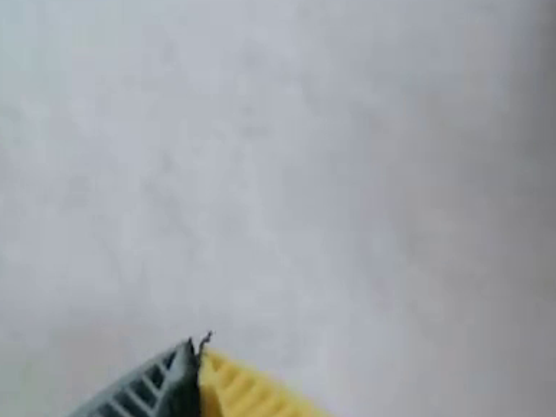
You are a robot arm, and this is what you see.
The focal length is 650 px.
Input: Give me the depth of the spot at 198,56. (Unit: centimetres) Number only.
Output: 22.1
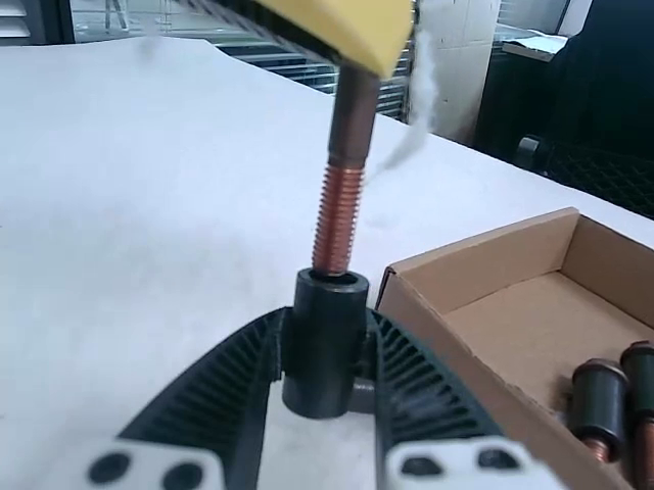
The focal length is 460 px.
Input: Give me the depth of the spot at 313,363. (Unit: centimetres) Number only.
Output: 11.6
